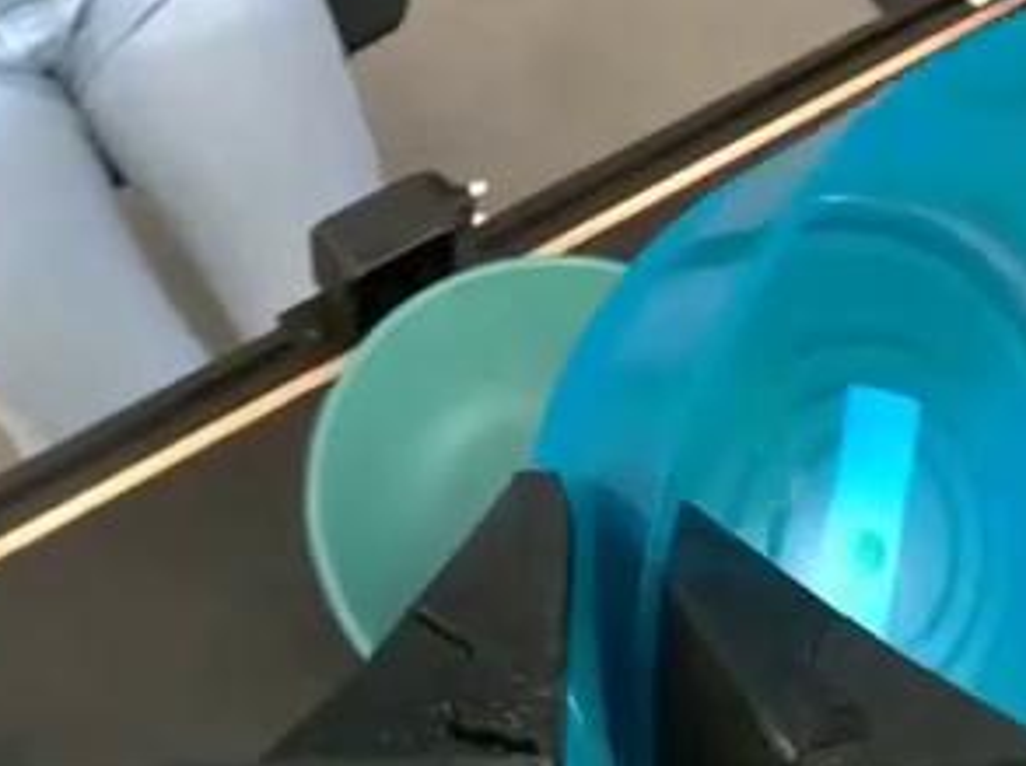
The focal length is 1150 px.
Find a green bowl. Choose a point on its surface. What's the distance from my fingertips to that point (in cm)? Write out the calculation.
Where the fingertips would meet: pixel (610, 537), depth ~ 10.9 cm
Green bowl: pixel (421, 445), depth ~ 38.3 cm
Ahead = object depth - fingertip depth = 38.3 - 10.9 = 27.4 cm
Right of the fingertips ~ -3.6 cm
Down from the fingertips ~ 1.6 cm
Total distance = sqrt(ahead**2 + right**2 + down**2) = sqrt(27.4**2 + (-3.6)**2 + 1.6**2) = 27.7 cm
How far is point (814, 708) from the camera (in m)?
0.063
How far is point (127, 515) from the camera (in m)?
0.389
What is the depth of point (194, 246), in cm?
79.1
